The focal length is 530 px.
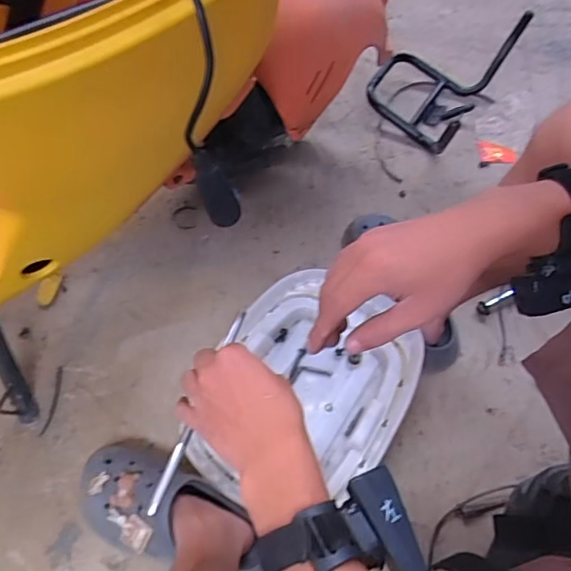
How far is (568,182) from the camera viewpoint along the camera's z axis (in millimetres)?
365

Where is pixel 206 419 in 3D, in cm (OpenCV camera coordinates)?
(-5.9, 9.9, 39.1)

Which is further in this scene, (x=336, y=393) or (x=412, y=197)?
(x=412, y=197)

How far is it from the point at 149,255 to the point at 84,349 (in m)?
0.19

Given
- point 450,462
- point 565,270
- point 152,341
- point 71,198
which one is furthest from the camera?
point 152,341

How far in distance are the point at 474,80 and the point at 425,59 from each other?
114 millimetres

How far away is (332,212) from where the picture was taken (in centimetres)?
93.9

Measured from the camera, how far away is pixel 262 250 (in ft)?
2.92

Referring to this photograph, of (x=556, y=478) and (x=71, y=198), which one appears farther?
(x=556, y=478)

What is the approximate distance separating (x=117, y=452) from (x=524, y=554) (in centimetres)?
48.0

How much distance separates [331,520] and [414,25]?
122.6 centimetres

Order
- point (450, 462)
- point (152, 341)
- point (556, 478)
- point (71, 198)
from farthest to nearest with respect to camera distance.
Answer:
1. point (152, 341)
2. point (450, 462)
3. point (556, 478)
4. point (71, 198)

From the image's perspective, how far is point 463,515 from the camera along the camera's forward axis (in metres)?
0.69

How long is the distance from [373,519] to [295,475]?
0.06 m

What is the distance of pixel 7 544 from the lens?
0.67m

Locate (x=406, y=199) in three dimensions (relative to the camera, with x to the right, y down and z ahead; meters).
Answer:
(0.219, -0.155, 0.962)

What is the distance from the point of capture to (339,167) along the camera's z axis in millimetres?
1001

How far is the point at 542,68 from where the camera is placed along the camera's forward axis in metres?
1.15

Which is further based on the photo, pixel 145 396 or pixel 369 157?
pixel 369 157

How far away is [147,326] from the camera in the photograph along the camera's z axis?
0.82 metres

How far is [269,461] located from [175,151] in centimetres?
33.0

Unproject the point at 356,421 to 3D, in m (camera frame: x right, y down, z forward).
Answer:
(0.100, 0.192, 0.743)

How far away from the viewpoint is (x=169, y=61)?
0.40m
